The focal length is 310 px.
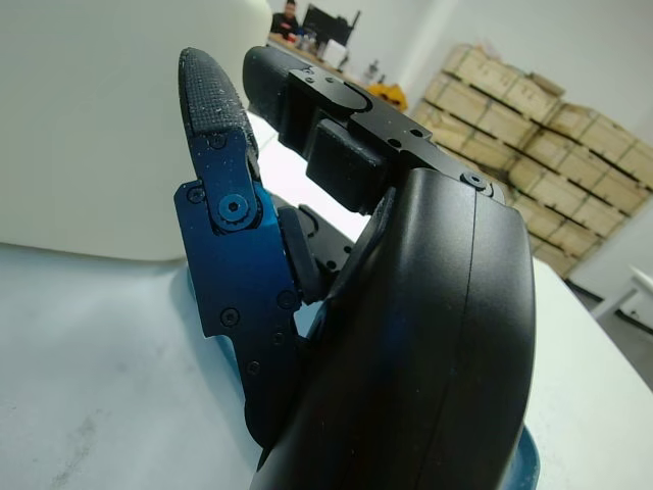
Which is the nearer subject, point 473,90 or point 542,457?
point 542,457

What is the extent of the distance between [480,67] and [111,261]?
338.0cm

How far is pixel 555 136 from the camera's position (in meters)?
2.83

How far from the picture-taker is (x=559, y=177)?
2851mm

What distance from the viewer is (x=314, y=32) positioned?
331.7cm

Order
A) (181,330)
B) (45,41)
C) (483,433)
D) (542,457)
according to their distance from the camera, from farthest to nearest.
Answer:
(542,457), (181,330), (45,41), (483,433)

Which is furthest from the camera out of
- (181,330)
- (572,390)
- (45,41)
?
(572,390)

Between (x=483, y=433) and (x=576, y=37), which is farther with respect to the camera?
(x=576, y=37)

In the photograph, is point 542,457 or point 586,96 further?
point 586,96

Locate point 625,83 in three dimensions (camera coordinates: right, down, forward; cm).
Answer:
(284.2, -142.8, 268.6)

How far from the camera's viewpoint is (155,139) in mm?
157

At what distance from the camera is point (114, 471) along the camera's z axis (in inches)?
4.60

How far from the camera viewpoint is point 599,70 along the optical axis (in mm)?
2703

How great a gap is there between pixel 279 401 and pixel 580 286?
4421mm

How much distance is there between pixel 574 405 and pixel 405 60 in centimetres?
362.1

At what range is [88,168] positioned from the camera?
0.511 ft

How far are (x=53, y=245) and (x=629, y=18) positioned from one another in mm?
4169

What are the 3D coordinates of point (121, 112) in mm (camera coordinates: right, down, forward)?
(-92, -61, 146)

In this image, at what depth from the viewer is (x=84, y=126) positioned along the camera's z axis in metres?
0.14

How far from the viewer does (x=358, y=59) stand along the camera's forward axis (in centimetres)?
335.1

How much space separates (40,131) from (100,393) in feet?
0.41

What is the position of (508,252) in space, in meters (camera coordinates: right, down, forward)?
(0.040, 0.003, 0.063)

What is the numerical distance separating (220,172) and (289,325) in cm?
3.8
